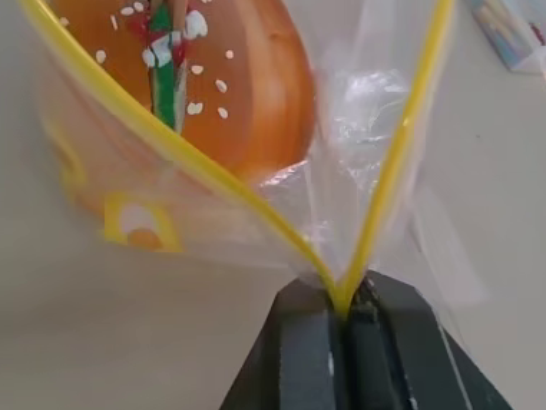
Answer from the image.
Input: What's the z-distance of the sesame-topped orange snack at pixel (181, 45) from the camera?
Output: Its depth is about 13.1 cm.
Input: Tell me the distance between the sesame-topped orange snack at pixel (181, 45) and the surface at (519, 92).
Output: I get 34.1 cm.
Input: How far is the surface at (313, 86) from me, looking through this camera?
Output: Depth: 16.4 cm.
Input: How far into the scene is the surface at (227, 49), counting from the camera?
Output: Depth: 13.9 cm.
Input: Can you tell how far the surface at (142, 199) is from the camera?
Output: 13.9 cm from the camera.
